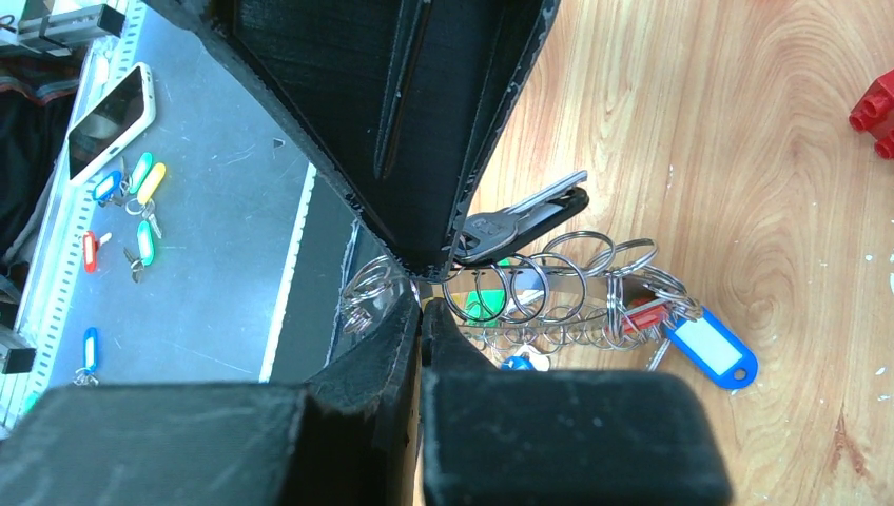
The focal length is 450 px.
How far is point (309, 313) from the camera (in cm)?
34.3
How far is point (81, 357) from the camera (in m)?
0.496
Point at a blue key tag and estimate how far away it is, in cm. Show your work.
Pixel: (712, 347)
Edge pixels: (699, 366), (730, 332)
Size in the image = √((730 − 699)² + (366 − 332)²) = 46 px
Physical size ≈ 2.2 cm
Depth = focal length × physical size / size in the image = 450 × 2.2 / 46 = 21.5 cm
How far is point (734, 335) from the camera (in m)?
0.217
